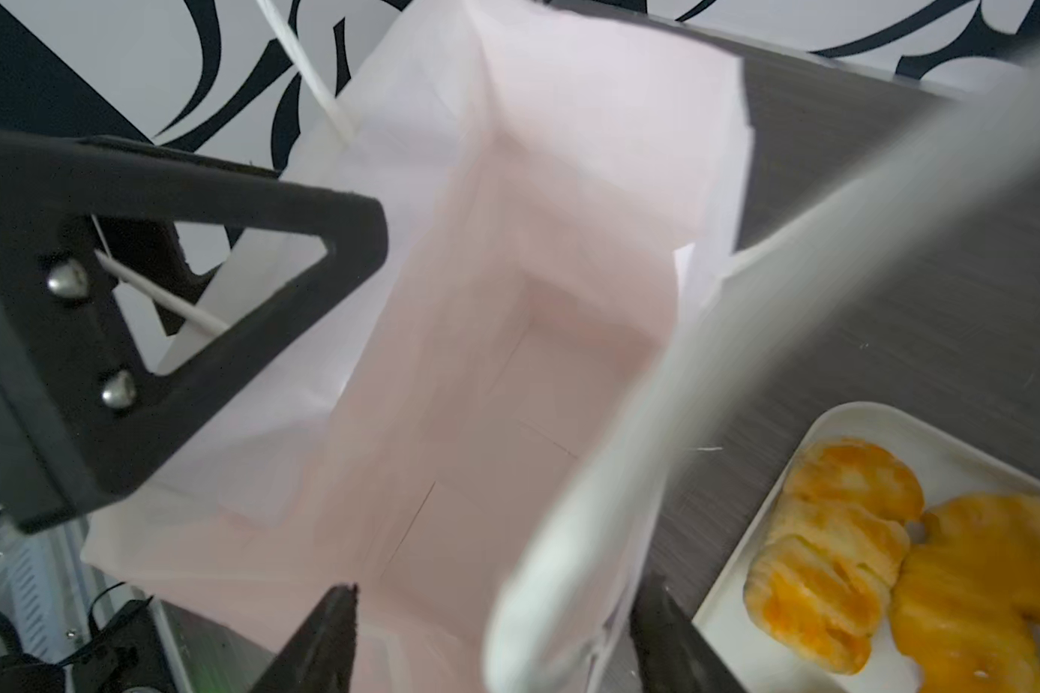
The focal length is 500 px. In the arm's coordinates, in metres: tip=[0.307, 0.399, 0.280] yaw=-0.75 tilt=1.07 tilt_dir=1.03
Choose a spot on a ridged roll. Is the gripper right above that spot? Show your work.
Ridged roll: pixel (837, 553)
Going straight down, the gripper lands at: (644, 645)
Gap right in the image ≈ 0.107 m
Gap up in the image ≈ 0.035 m
Image right, in the arm's axes = (cos(yaw), sin(yaw)) = (cos(-0.75), sin(-0.75)) = (0.732, -0.682)
Image up, in the arm's axes = (-sin(yaw), cos(yaw)) = (0.682, 0.732)
Move = gap right · image right + gap up · image up = 0.107 · (0.732, -0.682) + 0.035 · (0.682, 0.732) = (0.102, -0.047) m
Goal = tip + move = (0.307, 0.399) + (0.102, -0.047) = (0.409, 0.352) m
Distance to move = √(0.102² + (-0.047)²) = 0.112 m
Lined up (within 0.02 m)? 0.112 ≥ 0.02, so no
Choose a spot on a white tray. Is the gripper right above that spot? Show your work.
White tray: pixel (963, 458)
Going straight down, the gripper lands at: (644, 645)
Gap right in the image ≈ 0.193 m
Gap up in the image ≈ 0.082 m
Image right, in the arm's axes = (cos(yaw), sin(yaw)) = (cos(-0.75), sin(-0.75)) = (0.732, -0.682)
Image up, in the arm's axes = (-sin(yaw), cos(yaw)) = (0.682, 0.732)
Move = gap right · image right + gap up · image up = 0.193 · (0.732, -0.682) + 0.082 · (0.682, 0.732) = (0.197, -0.072) m
Goal = tip + move = (0.307, 0.399) + (0.197, -0.072) = (0.504, 0.327) m
Distance to move = √(0.197² + (-0.072)²) = 0.210 m
Lined up (within 0.02 m)? 0.210 ≥ 0.02, so no
